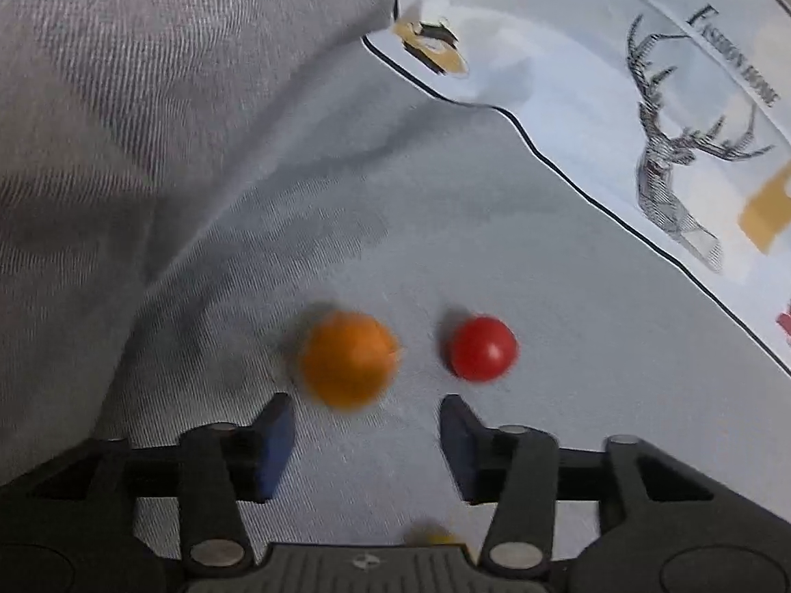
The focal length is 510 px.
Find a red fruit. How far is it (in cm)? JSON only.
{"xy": [484, 348], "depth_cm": 22.9}
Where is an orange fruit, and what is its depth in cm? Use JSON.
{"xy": [351, 354], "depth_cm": 19.0}
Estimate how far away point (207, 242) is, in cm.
22.7
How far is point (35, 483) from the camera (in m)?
0.068
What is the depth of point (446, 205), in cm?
27.6
